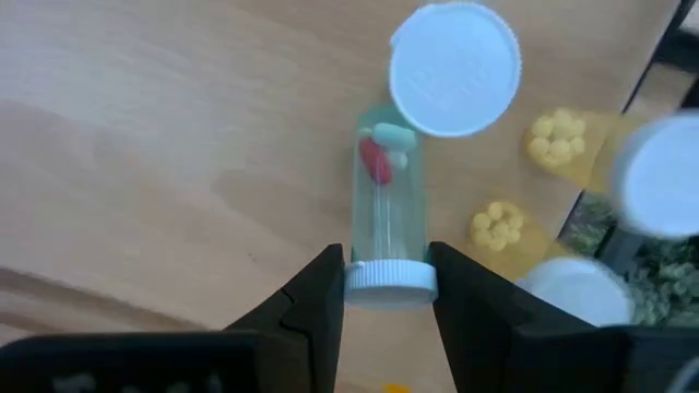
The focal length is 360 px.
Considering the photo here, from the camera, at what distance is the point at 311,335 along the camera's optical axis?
59 mm

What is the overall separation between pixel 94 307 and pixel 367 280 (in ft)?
1.234

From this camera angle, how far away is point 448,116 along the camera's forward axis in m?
0.071

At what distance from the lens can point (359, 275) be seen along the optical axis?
3.52 inches

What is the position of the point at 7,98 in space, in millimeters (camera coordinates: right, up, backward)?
(-137, 38, -137)

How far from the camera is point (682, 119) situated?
70 mm

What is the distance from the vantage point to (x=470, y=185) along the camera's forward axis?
138 mm

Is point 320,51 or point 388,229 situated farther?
point 320,51

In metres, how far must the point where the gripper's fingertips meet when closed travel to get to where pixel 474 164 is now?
0.054

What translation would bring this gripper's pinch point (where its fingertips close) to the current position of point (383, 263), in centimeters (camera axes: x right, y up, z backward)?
(-0.4, 0.2, 2.1)

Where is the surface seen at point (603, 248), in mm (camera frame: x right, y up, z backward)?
(130, -27, -185)

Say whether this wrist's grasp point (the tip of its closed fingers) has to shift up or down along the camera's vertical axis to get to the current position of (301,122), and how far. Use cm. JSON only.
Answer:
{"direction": "up", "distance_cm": 4.6}

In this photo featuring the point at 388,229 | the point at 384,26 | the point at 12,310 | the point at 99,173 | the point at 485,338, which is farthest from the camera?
the point at 12,310

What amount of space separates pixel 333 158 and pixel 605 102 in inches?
3.97

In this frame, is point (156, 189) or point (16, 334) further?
point (16, 334)

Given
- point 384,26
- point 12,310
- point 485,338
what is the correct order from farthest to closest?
point 12,310 > point 384,26 > point 485,338

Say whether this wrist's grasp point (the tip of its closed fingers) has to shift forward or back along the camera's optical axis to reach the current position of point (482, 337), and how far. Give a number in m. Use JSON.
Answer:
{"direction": "back", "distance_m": 0.040}

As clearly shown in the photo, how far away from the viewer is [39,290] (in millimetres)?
343

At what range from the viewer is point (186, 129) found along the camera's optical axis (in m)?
0.137

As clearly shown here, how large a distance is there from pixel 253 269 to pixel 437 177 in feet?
0.287

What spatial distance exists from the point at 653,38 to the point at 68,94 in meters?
0.213

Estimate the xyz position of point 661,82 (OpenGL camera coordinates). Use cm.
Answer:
(22.0, 8.2, -25.4)

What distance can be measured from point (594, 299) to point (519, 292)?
25 millimetres

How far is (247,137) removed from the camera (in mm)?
137

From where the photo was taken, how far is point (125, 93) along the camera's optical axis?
134 mm

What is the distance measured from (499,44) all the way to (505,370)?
0.196 feet

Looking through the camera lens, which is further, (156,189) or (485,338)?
(156,189)
